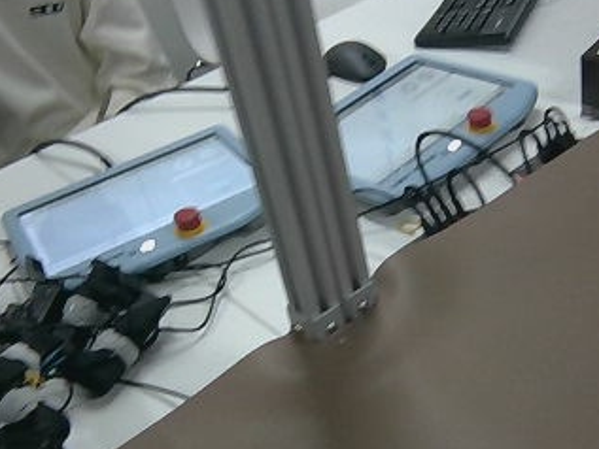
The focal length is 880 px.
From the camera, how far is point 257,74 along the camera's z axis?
0.561m

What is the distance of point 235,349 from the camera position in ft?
2.801

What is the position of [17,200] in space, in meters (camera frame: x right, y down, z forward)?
(-0.379, -0.031, 1.216)

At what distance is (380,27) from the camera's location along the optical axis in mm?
1482

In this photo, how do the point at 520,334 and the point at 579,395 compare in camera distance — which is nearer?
the point at 579,395

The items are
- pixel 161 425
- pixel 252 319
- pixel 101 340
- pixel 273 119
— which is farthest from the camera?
pixel 252 319

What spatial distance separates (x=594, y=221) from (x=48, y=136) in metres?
1.002

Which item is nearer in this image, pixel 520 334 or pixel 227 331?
pixel 520 334

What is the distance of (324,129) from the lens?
61.2 centimetres

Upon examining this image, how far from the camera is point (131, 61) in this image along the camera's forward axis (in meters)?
1.505

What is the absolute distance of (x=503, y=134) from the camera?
102.9cm

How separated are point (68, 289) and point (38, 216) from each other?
257mm

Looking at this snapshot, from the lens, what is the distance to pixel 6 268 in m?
1.070

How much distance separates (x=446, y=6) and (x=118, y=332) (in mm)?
856

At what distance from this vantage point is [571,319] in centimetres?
64.6

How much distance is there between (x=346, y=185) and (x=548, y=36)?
2.517ft

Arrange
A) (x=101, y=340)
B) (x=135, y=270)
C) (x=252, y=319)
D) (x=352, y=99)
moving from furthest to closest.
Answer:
(x=352, y=99), (x=135, y=270), (x=252, y=319), (x=101, y=340)

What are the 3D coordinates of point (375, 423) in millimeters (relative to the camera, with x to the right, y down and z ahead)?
(52, 137, 598)

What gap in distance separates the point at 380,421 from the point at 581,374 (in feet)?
0.469

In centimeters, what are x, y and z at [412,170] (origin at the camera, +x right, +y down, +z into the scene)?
(12.9, -6.1, 99.4)

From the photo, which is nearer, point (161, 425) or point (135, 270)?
point (161, 425)

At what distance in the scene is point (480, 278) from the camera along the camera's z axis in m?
0.709

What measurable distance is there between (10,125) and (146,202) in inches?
18.30
